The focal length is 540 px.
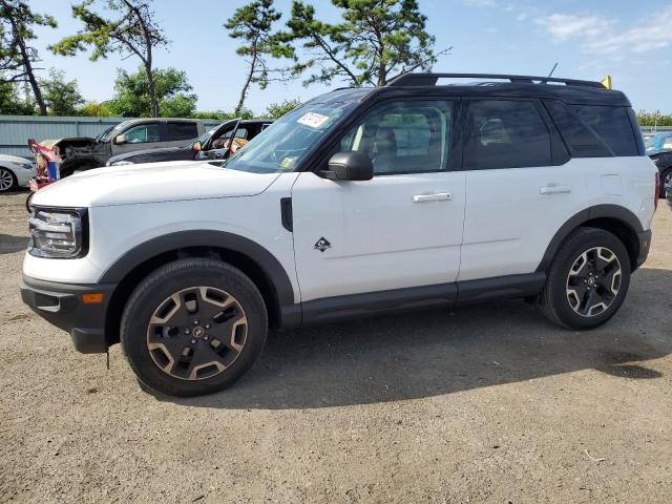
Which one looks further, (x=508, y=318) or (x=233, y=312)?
(x=508, y=318)

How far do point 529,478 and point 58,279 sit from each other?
2612 millimetres

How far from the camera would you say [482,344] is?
13.4 feet

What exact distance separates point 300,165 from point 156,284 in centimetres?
111

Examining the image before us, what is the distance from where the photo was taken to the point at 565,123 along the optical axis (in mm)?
4105

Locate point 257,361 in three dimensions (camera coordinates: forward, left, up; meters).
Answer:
(3.73, 0.54, -0.76)

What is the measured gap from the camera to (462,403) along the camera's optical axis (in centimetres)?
318

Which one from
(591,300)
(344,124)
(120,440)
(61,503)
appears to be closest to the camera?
(61,503)

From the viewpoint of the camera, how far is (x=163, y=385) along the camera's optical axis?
10.3ft

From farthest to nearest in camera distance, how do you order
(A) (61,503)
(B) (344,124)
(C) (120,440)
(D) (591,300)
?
(D) (591,300)
(B) (344,124)
(C) (120,440)
(A) (61,503)

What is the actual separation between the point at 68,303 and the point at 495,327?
3172 millimetres

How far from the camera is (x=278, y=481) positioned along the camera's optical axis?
248cm

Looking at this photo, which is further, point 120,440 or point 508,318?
point 508,318

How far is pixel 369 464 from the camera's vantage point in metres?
2.59

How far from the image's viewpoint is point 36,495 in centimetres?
237

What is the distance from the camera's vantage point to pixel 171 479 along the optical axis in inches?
98.0

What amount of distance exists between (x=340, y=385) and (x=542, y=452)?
1228mm

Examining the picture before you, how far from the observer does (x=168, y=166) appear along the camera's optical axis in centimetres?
392

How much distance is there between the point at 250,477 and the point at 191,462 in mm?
322

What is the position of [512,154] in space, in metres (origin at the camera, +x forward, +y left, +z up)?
(3.91, -1.28, 0.70)

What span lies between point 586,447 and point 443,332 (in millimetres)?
1661

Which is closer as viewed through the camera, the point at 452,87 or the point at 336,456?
the point at 336,456

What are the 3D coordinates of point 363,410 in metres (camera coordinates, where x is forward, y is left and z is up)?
(3.09, -0.16, -0.91)
